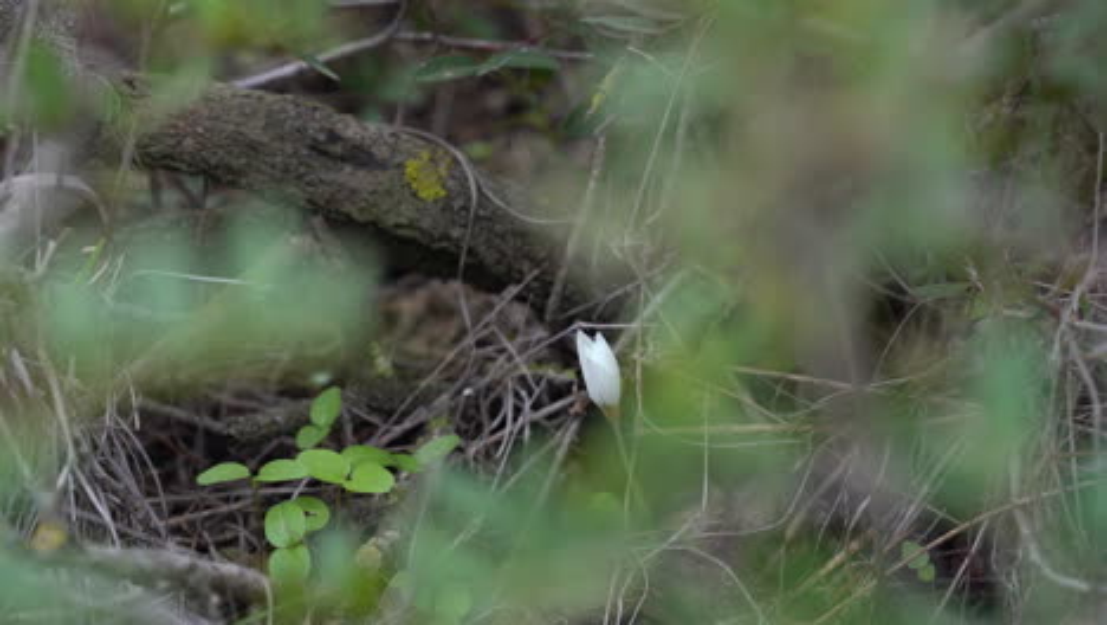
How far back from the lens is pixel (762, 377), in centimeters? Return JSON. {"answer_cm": 77.7}
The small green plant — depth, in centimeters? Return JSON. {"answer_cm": 71.0}
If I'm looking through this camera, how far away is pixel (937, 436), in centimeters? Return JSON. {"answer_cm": 72.5}
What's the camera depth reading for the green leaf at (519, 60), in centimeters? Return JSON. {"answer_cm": 84.2}
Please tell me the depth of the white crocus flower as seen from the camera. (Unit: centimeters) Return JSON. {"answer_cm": 72.4}
